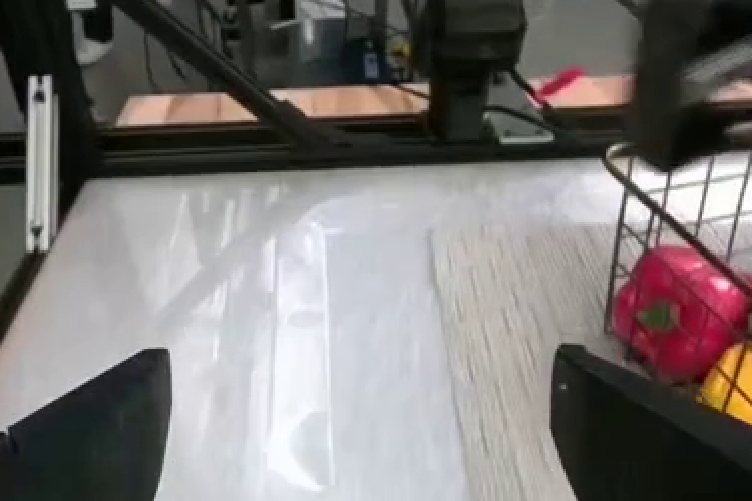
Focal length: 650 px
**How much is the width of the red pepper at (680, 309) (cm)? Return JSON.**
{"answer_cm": 6.8}

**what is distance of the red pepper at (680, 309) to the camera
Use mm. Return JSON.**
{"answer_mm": 374}

